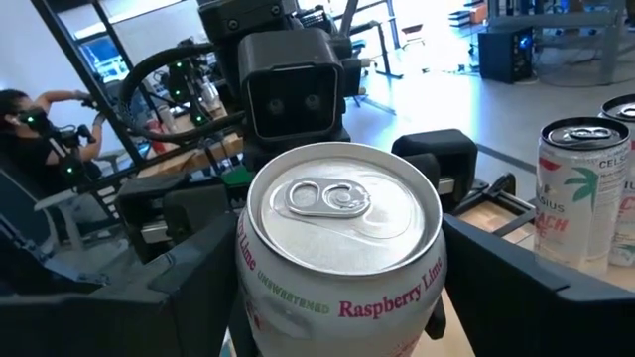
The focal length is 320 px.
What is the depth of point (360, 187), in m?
0.093
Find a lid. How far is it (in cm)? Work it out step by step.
Position in the image: (344, 214)
Opposite edges: (269, 185), (433, 237)
Span in the image = sqrt((433 - 269)^2 + (237 - 185)^2) = 172 px
Real span: about 4.7 cm
Distance = focal length * real span / span in the image = 320 * 4.7 / 172 = 8.7 cm
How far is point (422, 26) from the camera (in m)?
4.449
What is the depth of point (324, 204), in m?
0.088
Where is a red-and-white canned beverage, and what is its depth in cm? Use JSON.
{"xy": [618, 108], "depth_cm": 26.4}
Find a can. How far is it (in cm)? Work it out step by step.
Position in the image: (340, 242)
Opposite edges: (236, 249), (444, 249)
Span in the image = 444 - 236 = 208 px
Real span: about 5.6 cm
Distance = focal length * real span / span in the image = 320 * 5.6 / 208 = 8.6 cm
